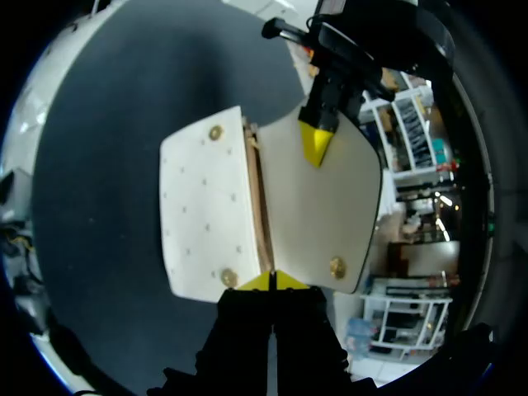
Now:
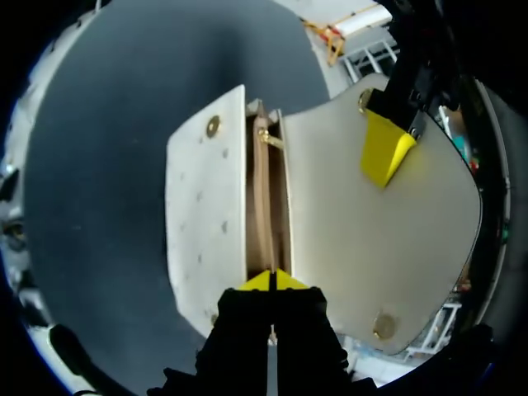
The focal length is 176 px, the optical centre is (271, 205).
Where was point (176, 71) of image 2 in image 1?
[168, 81]
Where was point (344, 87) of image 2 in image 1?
hidden
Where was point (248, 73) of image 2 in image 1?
[231, 84]
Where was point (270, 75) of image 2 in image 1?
[250, 86]
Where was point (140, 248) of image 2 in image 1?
[137, 238]
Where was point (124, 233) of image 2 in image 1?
[123, 224]
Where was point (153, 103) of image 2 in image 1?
[149, 109]
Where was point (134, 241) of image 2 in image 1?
[132, 231]
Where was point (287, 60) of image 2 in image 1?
[266, 71]
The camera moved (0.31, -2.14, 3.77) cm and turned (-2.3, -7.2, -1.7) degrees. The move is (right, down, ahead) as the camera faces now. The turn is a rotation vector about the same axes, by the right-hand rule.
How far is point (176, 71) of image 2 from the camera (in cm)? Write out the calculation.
Match in image 1: (168, 81)
Lens distortion: too large to triangulate
Depth by eye ≈ 18.3 cm
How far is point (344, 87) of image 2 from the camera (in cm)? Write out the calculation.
Match in image 1: hidden, so can't triangulate
Depth by eye ≈ 213.7 cm
